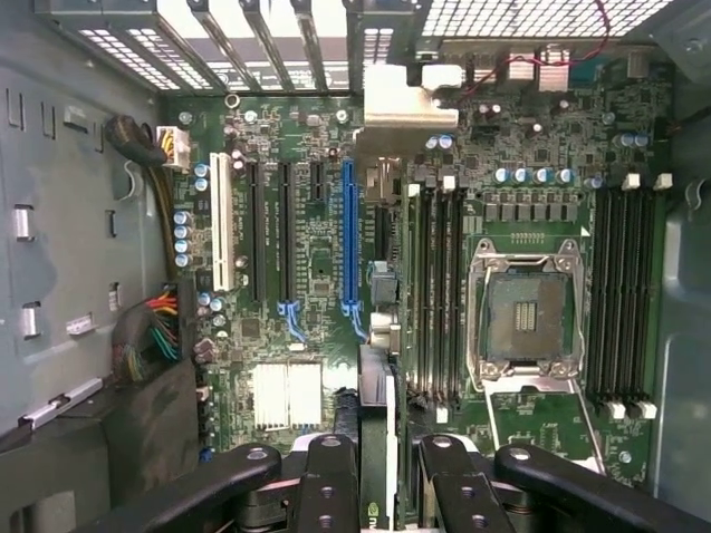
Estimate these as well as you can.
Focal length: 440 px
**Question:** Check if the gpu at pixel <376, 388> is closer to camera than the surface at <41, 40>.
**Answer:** Yes

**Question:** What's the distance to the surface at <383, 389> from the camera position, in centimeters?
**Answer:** 13.6 cm

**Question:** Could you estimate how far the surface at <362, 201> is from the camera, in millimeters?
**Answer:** 283 mm

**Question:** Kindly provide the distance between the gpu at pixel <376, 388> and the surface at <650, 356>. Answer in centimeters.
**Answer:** 24.8 cm

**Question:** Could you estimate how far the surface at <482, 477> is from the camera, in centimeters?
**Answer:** 8.8 cm

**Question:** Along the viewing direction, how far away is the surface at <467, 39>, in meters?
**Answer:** 0.243 m

